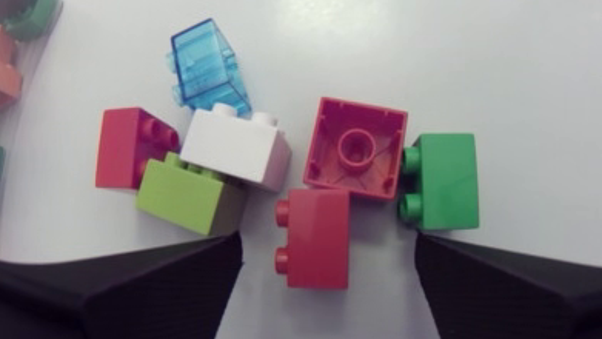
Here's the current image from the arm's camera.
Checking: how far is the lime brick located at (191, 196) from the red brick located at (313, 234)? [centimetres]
About 4 centimetres apart.

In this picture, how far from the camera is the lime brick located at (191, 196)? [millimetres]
Maybe 111 millimetres.

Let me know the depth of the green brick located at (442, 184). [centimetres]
I'd say 11 centimetres.

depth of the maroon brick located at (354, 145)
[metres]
The camera is 0.13 metres from the maroon brick located at (354, 145).

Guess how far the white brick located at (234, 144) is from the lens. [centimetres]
About 11 centimetres.

